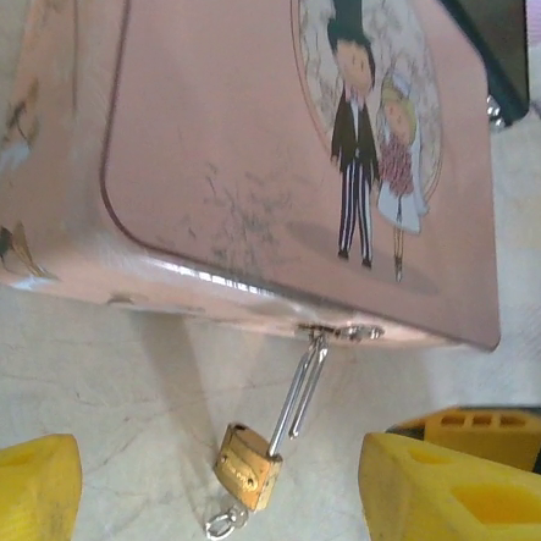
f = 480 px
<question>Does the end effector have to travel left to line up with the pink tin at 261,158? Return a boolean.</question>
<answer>false</answer>
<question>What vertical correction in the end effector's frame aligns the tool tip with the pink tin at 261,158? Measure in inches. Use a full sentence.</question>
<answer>For the arm to point straight at the pink tin at 261,158, its up/down shift in gripper coordinates is 1.7 inches up.</answer>
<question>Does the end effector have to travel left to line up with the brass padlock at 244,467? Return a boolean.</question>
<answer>false</answer>
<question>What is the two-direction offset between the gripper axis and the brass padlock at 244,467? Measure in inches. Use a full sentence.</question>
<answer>The in-plane displacement from the gripper axis to the brass padlock at 244,467 amounts to 0.5 inches right and 3.6 inches down.</answer>
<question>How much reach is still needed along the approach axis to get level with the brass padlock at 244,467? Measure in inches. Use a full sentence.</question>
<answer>To be level with the brass padlock at 244,467, the gripper must still advance 3.2 inches.</answer>
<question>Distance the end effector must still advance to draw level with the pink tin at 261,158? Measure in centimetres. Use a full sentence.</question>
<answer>Along the tool axis, the pink tin at 261,158 sits beyond the tool tip by 7.4 centimetres.</answer>
